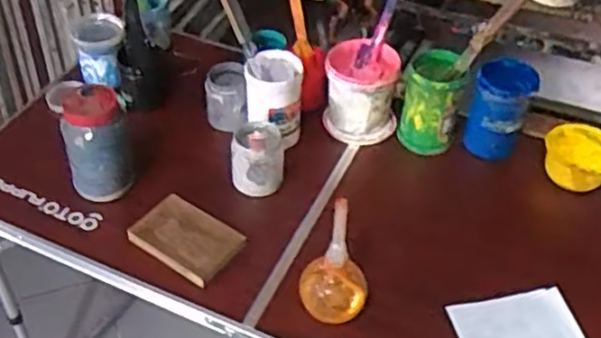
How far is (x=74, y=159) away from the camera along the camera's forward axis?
3.366 ft

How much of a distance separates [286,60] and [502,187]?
0.426 m

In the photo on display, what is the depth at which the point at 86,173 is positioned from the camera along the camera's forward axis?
105.1 cm

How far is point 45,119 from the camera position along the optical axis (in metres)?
1.245

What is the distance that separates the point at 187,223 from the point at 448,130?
465mm

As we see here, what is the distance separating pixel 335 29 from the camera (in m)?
1.457

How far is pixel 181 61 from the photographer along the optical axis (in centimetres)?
140.9

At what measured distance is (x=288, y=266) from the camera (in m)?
1.036

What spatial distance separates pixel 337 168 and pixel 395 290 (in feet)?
0.737

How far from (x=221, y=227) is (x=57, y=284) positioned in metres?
0.766

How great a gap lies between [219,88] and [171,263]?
1.098 ft

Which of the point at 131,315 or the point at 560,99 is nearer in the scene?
the point at 131,315

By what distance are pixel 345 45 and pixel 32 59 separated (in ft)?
3.220

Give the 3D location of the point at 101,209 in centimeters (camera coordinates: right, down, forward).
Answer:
(-32.1, 6.6, 110.8)

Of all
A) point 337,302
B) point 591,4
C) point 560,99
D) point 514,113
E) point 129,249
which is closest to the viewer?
point 337,302

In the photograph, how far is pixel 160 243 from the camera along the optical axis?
1.048 metres

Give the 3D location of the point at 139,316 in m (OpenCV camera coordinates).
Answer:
(-0.386, 0.355, 1.655)

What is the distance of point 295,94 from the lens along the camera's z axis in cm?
112.9

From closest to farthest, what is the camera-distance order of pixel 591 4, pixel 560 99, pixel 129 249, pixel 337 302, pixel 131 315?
1. pixel 337 302
2. pixel 129 249
3. pixel 591 4
4. pixel 131 315
5. pixel 560 99

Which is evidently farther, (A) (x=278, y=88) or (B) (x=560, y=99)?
(B) (x=560, y=99)

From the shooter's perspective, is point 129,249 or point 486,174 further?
point 486,174

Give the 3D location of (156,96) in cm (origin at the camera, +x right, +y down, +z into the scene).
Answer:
(-28.3, -14.2, 135.5)

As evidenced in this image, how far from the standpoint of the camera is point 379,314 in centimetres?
107.0
